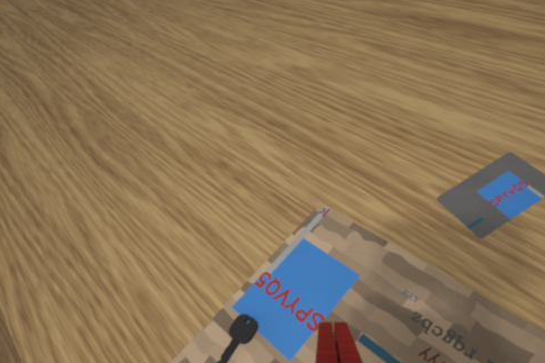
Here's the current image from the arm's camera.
Q1. Measure the sideways offset of the card located at x=497, y=193 from the jaws.
a) 15.4 cm left
b) 15.4 cm right
A1. b) 15.4 cm right

Q2. Along the gripper's forward direction, how far do the fingertips have left to the card located at x=497, y=193?
a) 46.7 cm
b) 18.1 cm
c) 29.1 cm
A2. b) 18.1 cm

Q3. how far should the hand go to the side and up or down to be in front of the point at x=544, y=347
a) 14.8 cm left; 5.1 cm up
b) 14.8 cm left; 5.1 cm down
c) 14.8 cm right; 5.1 cm down
d) 14.8 cm right; 5.1 cm up
A3. c) 14.8 cm right; 5.1 cm down

Q4. Homework: given the wrist camera view, must the robot's hand move up or down to point directly at the card located at x=497, y=193?
a) down
b) up
A4. b) up

